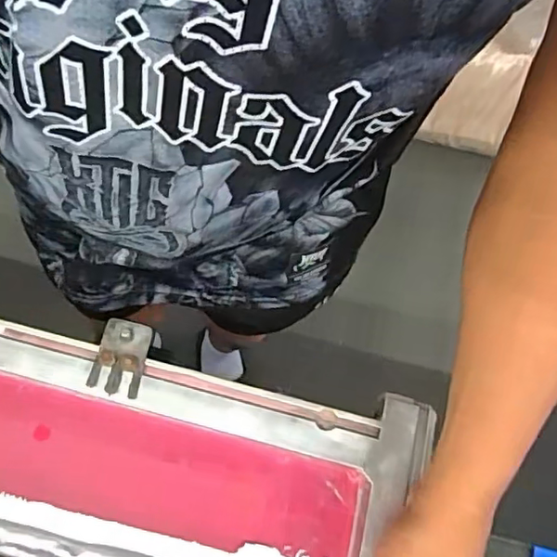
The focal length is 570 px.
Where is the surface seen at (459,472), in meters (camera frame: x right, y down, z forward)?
(0.107, 0.119, 0.370)

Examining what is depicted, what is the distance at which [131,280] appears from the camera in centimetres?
56.5

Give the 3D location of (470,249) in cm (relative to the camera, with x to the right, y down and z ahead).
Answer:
(11.7, -1.8, 38.6)

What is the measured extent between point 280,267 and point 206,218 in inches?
8.45

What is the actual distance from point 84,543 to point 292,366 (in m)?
0.986

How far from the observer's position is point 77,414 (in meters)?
0.438

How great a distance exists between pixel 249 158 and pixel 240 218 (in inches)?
2.51

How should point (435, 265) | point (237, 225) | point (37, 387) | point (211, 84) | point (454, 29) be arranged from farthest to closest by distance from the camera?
1. point (435, 265)
2. point (37, 387)
3. point (237, 225)
4. point (211, 84)
5. point (454, 29)

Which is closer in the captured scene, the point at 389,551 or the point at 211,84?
the point at 211,84

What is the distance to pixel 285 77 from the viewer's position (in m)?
0.227

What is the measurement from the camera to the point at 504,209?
14.37 inches

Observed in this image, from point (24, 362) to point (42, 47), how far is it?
0.930 ft

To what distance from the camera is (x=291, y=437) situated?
433 mm

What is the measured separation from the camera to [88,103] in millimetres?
253

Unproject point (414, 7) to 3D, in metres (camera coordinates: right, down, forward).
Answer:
(0.043, -0.089, 0.199)

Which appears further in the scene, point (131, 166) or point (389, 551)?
point (389, 551)

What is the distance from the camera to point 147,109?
0.839ft

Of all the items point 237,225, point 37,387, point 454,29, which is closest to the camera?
point 454,29

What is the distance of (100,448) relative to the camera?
43.4 cm

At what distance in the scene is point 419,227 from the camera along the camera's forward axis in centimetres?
137.3

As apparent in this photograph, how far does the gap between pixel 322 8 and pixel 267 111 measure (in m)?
0.058

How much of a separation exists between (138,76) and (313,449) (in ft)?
0.983

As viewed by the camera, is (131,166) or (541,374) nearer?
(131,166)
